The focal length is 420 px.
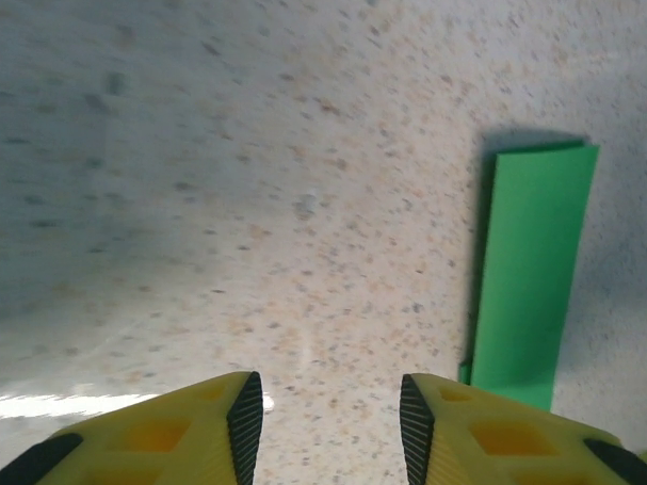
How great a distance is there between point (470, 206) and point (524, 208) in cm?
3.6

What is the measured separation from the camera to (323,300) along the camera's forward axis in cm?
14.9

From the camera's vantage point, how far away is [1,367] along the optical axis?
0.327ft

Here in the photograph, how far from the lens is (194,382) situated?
0.13 meters

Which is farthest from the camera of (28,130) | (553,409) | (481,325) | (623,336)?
(623,336)

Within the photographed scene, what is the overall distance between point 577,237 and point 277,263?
18.6cm

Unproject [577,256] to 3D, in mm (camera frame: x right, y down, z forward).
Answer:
(153, 8, 248)

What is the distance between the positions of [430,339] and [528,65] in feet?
0.43

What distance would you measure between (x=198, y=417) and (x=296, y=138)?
0.289 ft

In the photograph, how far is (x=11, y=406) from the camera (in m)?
0.10

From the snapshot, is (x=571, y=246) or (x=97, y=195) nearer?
(x=97, y=195)

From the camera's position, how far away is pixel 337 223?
145mm

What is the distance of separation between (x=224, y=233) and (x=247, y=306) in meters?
0.03

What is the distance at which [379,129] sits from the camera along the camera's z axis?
0.15 m

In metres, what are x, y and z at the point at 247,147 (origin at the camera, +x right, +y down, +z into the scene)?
(-0.022, -0.028, 0.122)

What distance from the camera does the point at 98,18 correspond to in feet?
0.31

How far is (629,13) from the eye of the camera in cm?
22.3

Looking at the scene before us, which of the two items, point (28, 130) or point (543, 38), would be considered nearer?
point (28, 130)

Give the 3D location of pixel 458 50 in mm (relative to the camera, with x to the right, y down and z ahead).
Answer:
(53, -75, 160)

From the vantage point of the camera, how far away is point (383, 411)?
180mm

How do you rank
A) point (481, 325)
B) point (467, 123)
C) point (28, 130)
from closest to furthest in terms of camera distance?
point (28, 130), point (467, 123), point (481, 325)

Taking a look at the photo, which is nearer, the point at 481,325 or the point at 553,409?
the point at 481,325

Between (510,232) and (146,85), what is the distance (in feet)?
0.55
